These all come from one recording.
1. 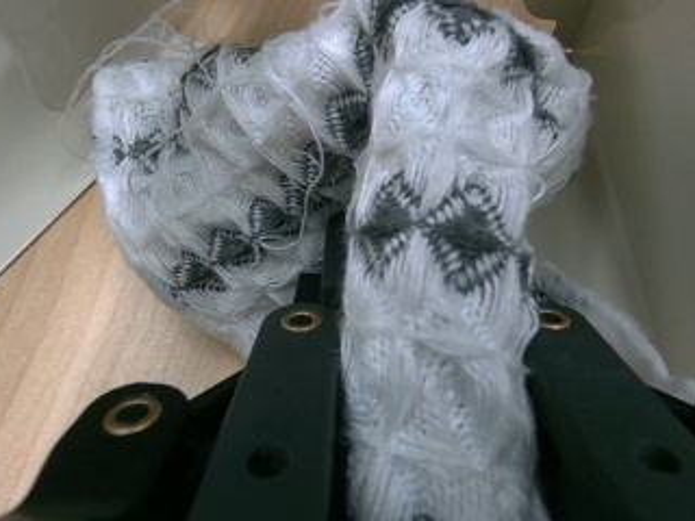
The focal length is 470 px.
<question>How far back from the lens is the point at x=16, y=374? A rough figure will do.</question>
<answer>~4 in</answer>
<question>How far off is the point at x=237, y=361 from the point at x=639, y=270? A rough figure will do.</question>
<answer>~4 in</answer>
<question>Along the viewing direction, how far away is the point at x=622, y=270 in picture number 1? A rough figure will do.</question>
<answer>~5 in</answer>
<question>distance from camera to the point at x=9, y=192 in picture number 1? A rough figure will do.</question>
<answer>~5 in</answer>
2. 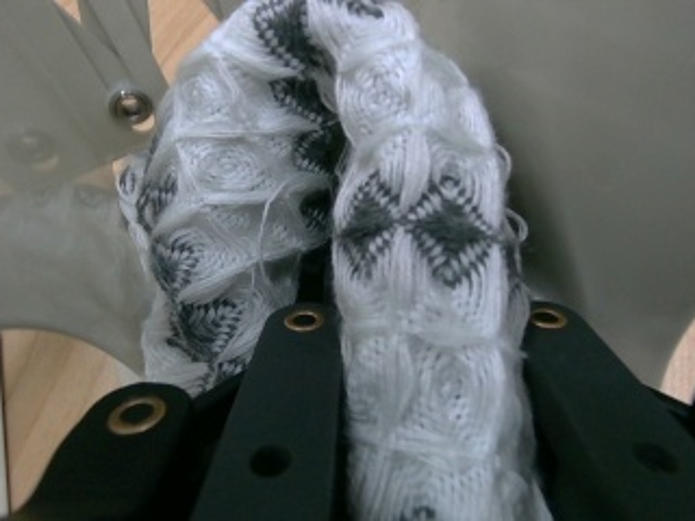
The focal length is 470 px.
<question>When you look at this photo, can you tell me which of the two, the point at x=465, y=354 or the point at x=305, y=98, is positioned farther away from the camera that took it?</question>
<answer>The point at x=305, y=98</answer>
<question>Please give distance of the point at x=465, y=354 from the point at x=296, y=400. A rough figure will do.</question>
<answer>~1 in</answer>
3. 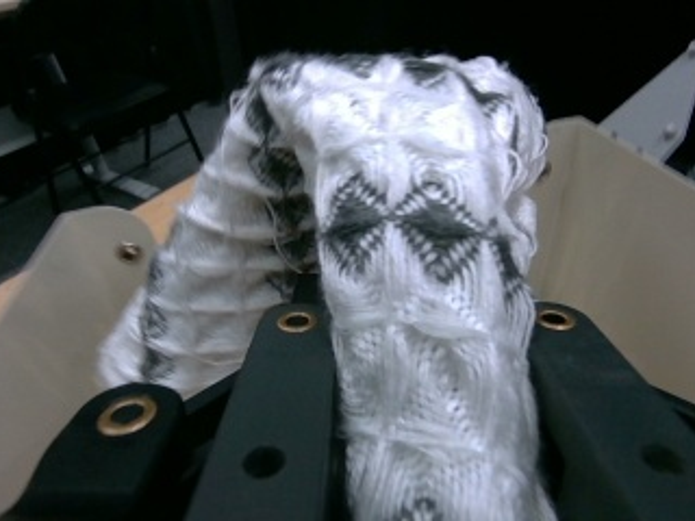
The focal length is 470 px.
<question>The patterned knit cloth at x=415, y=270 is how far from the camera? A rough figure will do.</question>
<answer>~3 in</answer>
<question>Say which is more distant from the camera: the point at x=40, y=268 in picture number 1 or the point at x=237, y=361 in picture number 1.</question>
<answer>The point at x=40, y=268 in picture number 1</answer>
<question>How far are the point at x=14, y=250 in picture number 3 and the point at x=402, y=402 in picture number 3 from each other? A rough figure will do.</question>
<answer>~76 in</answer>
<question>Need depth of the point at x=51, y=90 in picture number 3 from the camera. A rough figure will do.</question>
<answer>~62 in</answer>
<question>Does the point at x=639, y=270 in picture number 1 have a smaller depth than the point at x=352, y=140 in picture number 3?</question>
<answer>No</answer>
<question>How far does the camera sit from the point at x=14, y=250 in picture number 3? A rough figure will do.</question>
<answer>~64 in</answer>
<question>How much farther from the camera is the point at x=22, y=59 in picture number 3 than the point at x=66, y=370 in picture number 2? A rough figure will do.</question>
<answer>51 in</answer>
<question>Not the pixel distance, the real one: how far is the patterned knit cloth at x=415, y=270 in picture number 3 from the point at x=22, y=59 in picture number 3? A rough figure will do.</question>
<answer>~69 in</answer>
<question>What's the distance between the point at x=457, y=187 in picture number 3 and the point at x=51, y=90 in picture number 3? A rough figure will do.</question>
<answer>~74 in</answer>
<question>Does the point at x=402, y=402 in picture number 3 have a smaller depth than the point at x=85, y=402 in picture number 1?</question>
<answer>Yes</answer>
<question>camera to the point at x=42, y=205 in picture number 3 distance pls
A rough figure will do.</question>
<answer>~73 in</answer>
